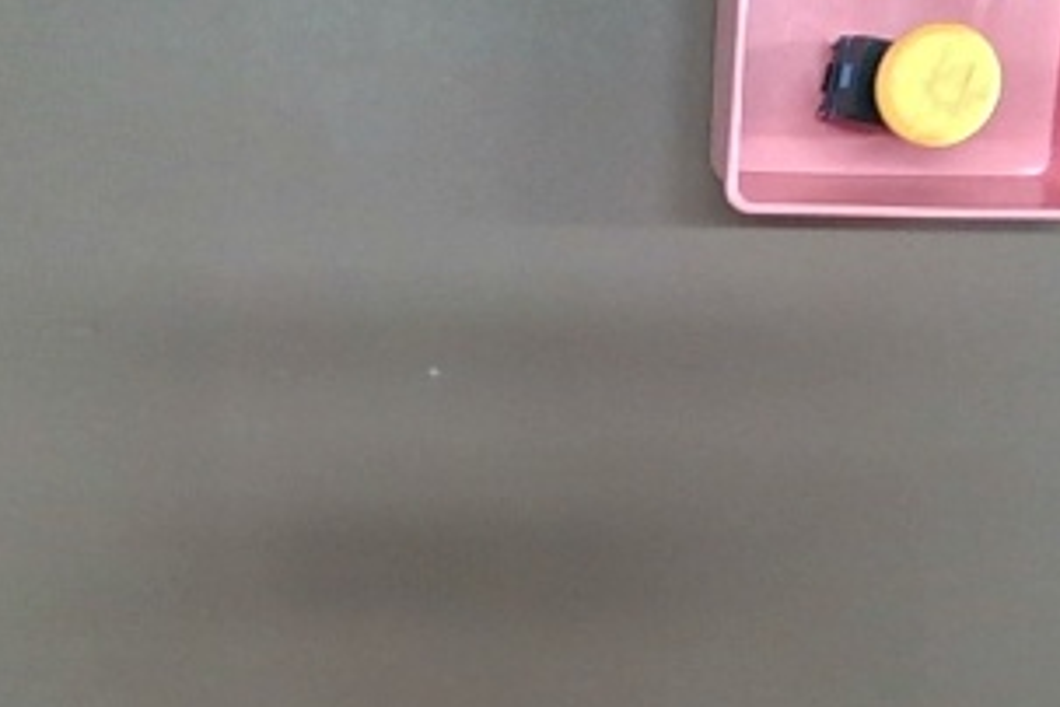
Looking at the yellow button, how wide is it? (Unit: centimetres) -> 3.9 cm
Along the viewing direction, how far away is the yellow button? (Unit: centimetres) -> 42.7 cm
